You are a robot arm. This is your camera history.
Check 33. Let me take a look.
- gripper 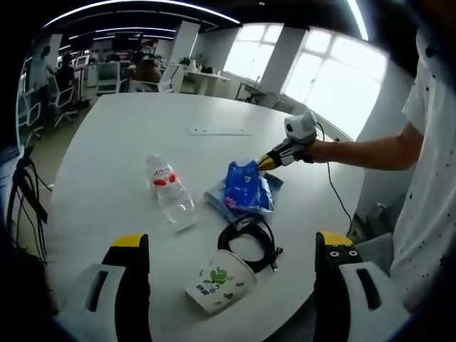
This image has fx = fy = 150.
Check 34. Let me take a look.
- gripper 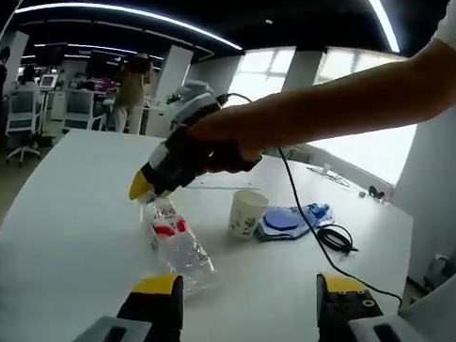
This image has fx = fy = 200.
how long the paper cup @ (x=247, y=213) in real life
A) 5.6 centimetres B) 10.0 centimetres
B)
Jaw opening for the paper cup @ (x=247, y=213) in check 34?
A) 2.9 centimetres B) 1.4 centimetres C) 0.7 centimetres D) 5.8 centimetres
D)
